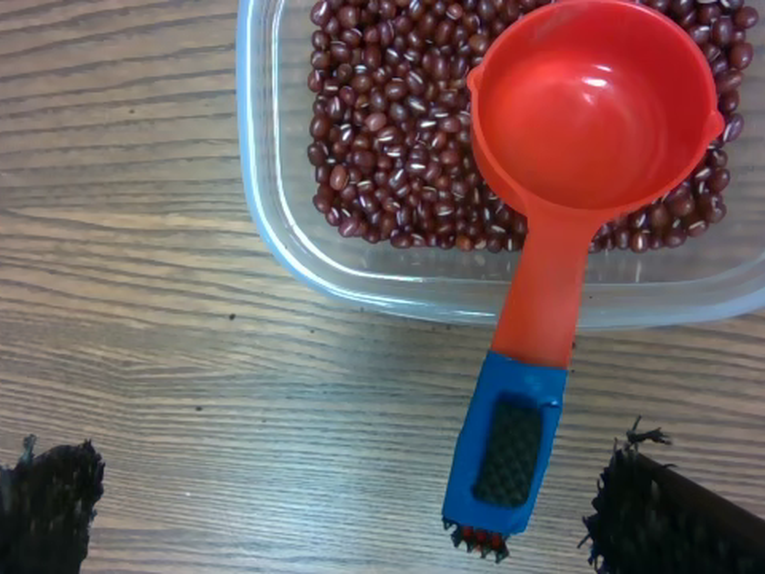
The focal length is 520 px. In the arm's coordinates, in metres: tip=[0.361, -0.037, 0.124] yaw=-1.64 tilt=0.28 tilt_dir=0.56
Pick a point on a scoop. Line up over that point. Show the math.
Scoop: pixel (598, 121)
Spot straight below the gripper: (406, 304)
Error right in the picture ≈ 0.060 m
Error up in the picture ≈ 0.070 m
Picture right, in the arm's axes = (cos(yaw), sin(yaw)) = (cos(-1.64), sin(-1.64)) = (-0.069, -0.998)
Picture up, in the arm's axes = (-sin(yaw), cos(yaw)) = (0.998, -0.069)
Move = error right · picture right + error up · picture up = 0.060 · (-0.069, -0.998) + 0.070 · (0.998, -0.069) = (0.066, -0.065) m
Goal = tip + move = (0.361, -0.037) + (0.066, -0.065) = (0.427, -0.102) m
Distance to move = √(0.066² + (-0.065)²) = 0.093 m
Lined up to begin with (within 0.02 m)? 0.093 ≥ 0.02, so no
